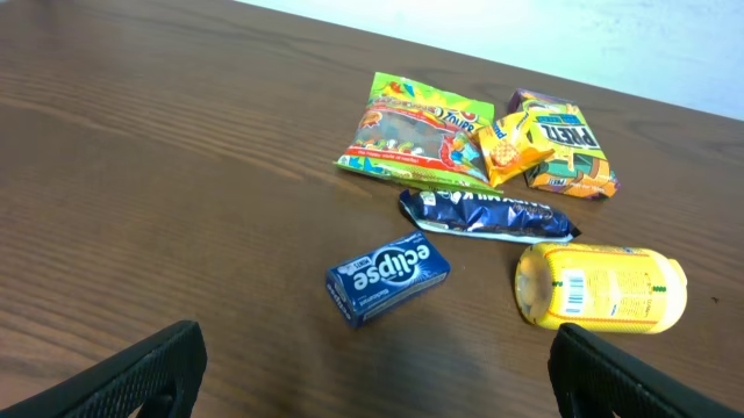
In this view, are the fingertips located to the left of the blue packet at (466,214)?
Yes
In the wrist camera image, does the container at (610,289) need to be moved right or left to be at the blue packet at (466,214)?
Left
The blue packet at (466,214) doesn't move. Which direction in the frame, up or down, does the container at (610,289) have to travel to reach it?
Up
